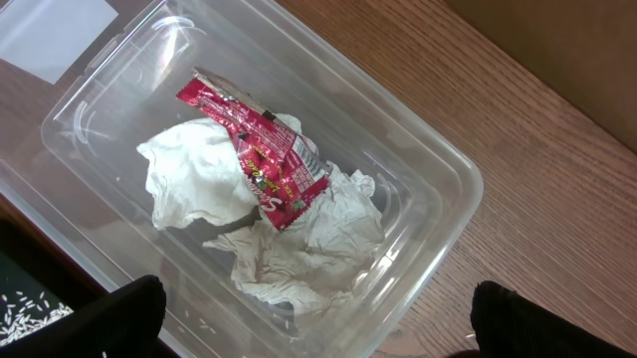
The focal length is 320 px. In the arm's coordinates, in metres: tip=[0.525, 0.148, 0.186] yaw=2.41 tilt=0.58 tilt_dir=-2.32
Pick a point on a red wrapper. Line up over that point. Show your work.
Red wrapper: at (284, 169)
Going straight down, the gripper lands at: (314, 247)
Gap right in the picture ~ -0.025 m
Gap up in the picture ~ 0.061 m
Picture right, in the arm's axes = (cos(yaw), sin(yaw)) = (cos(2.41), sin(2.41)) = (-0.744, 0.668)
Picture up, in the arm's axes = (-sin(yaw), cos(yaw)) = (-0.668, -0.744)
Move = gap right * picture right + gap up * picture up = -0.025 * (-0.744, 0.668) + 0.061 * (-0.668, -0.744) = (-0.022, -0.062) m
Goal = tip + move = (0.525, 0.148) + (-0.022, -0.062) = (0.503, 0.086) m
Length of the move = sqrt((-0.022)**2 + (-0.062)**2) = 0.066 m
Already lined up (within 0.02 m)? 0.066 >= 0.02, so no
